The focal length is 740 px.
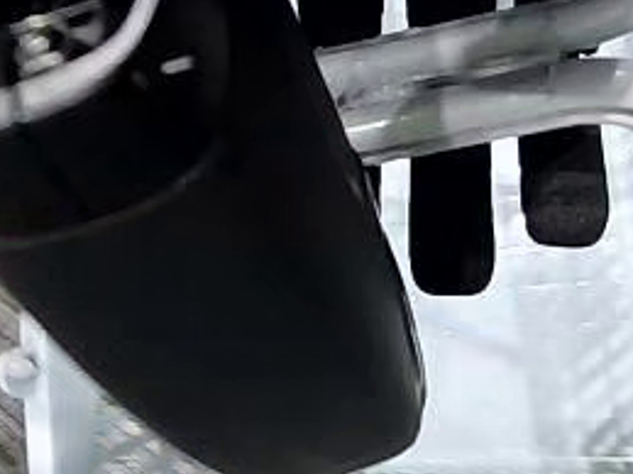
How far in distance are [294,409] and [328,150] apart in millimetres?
34

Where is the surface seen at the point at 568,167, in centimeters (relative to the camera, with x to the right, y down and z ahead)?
(4.2, -1.2, 11.9)

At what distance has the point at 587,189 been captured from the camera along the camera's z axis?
0.122 metres

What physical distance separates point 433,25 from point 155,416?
0.207 feet

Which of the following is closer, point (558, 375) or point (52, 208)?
point (52, 208)

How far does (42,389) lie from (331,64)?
24.3 cm

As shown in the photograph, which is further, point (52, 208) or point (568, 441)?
point (568, 441)

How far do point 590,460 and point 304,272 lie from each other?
362 millimetres

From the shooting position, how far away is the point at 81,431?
12.49 inches

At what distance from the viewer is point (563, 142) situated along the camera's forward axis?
0.374 feet

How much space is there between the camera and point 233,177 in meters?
0.063

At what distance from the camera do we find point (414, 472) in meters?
0.409

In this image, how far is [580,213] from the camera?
4.95 inches

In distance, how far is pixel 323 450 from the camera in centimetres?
10.0

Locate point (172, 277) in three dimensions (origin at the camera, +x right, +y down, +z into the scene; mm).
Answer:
(-13, 3, 68)

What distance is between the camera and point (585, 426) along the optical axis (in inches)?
15.39

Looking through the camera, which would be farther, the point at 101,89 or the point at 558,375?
the point at 558,375

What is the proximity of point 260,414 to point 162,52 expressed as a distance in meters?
0.048

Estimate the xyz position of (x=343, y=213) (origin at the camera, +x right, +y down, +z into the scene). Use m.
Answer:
(0.003, -0.002, 0.075)

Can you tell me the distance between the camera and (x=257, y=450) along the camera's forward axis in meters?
0.096
